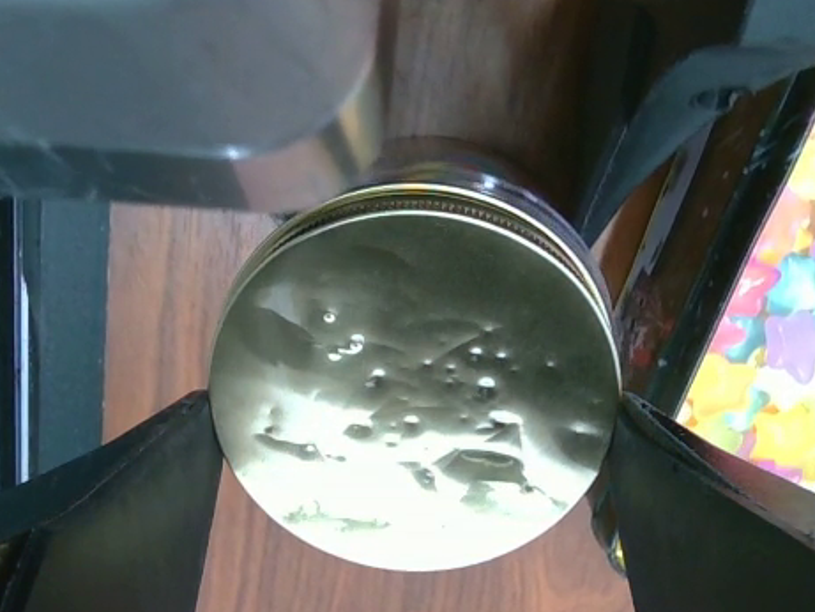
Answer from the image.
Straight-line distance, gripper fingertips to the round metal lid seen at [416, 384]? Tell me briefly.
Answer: Close to 1.5 cm.
